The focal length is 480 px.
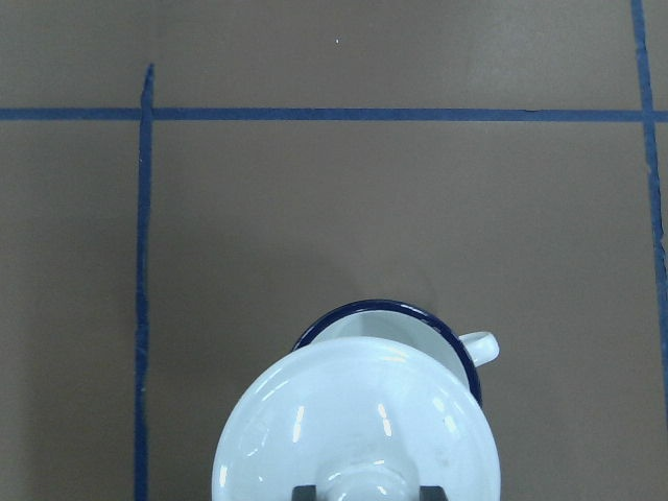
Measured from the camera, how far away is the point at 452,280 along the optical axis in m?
0.371

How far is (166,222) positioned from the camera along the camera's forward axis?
36.8cm

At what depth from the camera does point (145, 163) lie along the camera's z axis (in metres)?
0.372

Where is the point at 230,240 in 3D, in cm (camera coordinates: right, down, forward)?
(-7.9, -0.9, 36.9)

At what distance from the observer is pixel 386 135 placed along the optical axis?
1.250 ft

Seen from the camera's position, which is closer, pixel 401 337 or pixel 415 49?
pixel 401 337

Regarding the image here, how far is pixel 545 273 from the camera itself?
0.374 meters

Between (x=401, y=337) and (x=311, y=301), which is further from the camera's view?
(x=311, y=301)

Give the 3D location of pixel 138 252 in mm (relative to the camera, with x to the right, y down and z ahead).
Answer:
(-148, 0, 365)

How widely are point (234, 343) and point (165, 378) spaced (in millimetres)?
56

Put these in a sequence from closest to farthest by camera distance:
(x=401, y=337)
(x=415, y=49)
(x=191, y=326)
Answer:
1. (x=401, y=337)
2. (x=191, y=326)
3. (x=415, y=49)

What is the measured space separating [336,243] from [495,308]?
0.131 m

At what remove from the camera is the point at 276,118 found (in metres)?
0.379

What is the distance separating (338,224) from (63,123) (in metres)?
0.227

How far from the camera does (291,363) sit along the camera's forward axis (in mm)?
179

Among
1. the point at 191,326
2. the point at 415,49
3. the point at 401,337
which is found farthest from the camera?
the point at 415,49

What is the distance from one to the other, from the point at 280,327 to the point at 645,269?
0.941 feet

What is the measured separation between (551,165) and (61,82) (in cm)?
39.0

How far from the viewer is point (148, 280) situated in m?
0.364

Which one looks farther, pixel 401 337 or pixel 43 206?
pixel 43 206

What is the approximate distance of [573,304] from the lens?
0.372 m

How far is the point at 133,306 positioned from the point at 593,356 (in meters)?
0.350

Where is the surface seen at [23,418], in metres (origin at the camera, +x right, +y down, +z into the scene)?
(-0.226, 0.121, 0.351)
